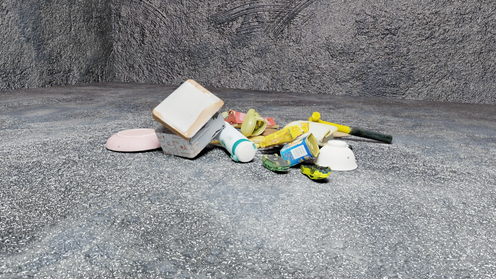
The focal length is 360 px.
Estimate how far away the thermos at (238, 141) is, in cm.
105.5
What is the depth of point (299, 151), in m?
0.930
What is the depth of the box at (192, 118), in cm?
101.0
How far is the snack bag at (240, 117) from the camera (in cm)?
146.2
